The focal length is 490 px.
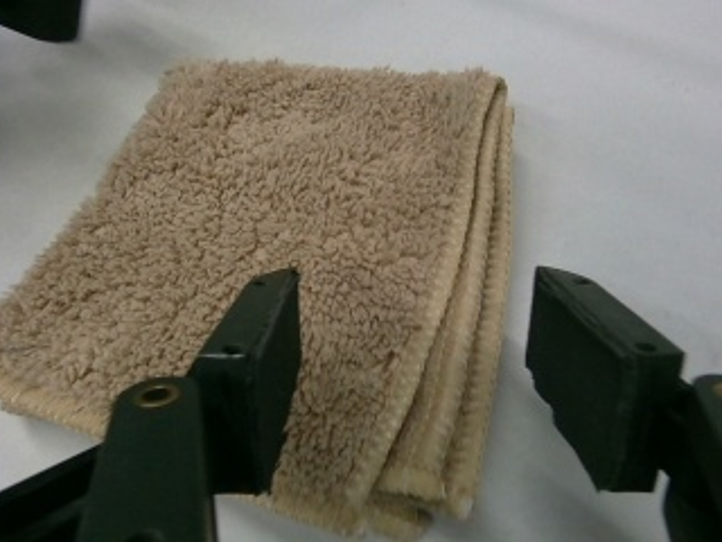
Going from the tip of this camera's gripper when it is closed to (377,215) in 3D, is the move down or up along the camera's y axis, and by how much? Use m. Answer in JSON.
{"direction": "up", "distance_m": 0.020}

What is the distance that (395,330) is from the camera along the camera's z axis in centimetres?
9.8

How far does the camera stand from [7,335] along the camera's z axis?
12.8 cm

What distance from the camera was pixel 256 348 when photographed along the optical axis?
70 millimetres

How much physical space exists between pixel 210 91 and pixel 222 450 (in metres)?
0.137

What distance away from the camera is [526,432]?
0.376ft

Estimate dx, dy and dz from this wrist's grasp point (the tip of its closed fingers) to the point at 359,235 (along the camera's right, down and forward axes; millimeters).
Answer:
(-12, -15, 4)

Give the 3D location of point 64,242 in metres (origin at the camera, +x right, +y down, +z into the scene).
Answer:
(-0.088, -0.008, 0.147)

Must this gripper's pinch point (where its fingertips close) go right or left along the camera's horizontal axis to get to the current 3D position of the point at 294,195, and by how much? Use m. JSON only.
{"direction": "left", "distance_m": 0.030}

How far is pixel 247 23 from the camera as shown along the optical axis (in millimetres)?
216

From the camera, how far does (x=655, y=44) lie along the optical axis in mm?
165

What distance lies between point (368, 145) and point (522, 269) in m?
0.055

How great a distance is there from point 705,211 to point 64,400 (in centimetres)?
16.5

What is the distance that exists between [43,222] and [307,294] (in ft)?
0.415

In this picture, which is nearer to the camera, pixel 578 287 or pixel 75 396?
pixel 578 287

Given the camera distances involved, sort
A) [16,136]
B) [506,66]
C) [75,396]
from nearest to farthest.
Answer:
1. [75,396]
2. [506,66]
3. [16,136]

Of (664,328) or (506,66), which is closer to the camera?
(664,328)

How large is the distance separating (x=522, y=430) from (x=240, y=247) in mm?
83

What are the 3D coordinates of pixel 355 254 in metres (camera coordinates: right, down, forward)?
(-0.001, -0.004, 0.113)

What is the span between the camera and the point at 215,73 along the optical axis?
0.571ft

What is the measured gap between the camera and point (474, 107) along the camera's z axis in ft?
0.416

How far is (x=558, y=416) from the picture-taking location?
3.21 inches

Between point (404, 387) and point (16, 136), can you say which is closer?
point (404, 387)

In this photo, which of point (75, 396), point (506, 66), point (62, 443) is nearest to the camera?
point (75, 396)

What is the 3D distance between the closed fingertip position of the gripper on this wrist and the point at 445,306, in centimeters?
1.5

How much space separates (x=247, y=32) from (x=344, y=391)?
17.8 cm

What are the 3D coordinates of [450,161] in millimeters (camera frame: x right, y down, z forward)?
(22, -27, 121)
